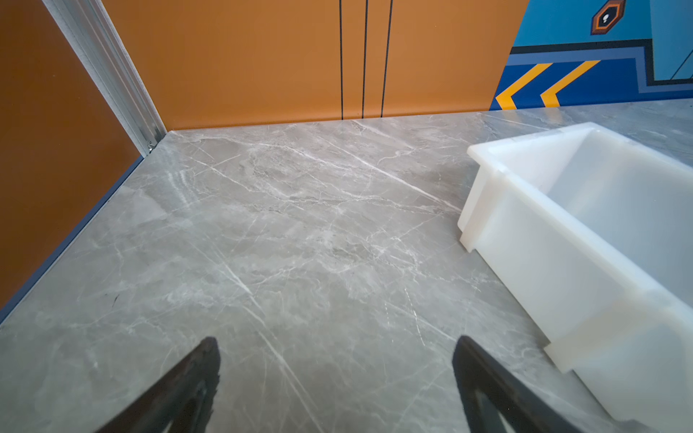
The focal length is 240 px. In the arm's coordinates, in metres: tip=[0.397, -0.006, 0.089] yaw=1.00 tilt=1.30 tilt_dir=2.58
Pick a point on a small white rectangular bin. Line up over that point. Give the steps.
Small white rectangular bin: at (597, 191)
Where the gripper would land: (340, 404)
Offset right in the picture ≈ 0.218 m
Offset up in the picture ≈ 0.122 m
Picture right, in the arm's axes = (cos(yaw), sin(yaw)) = (cos(1.00), sin(1.00)) = (0.540, 0.841)
Picture up, in the arm's axes = (-sin(yaw), cos(yaw)) = (-0.841, 0.540)
Move = offset right × picture right + offset up × picture up = 0.218 × (0.540, 0.841) + 0.122 × (-0.841, 0.540) = (0.015, 0.249) m
Goal = tip + move = (0.397, -0.006) + (0.015, 0.249) = (0.412, 0.243) m
Length of the move = √(0.015² + 0.249²) = 0.249 m
Lined up before moving (within 0.02 m)? 0.249 ≥ 0.02, so no
